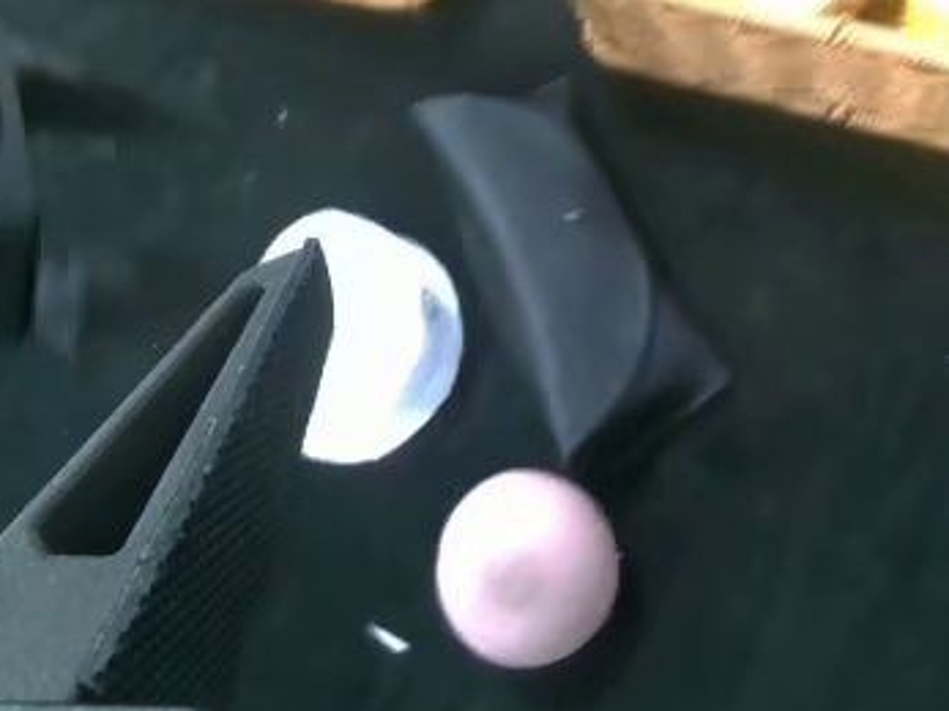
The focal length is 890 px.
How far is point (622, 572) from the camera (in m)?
0.340
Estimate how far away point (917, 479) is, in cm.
31.6
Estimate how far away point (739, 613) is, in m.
0.322
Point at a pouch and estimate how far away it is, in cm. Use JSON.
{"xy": [551, 272], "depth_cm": 34.7}
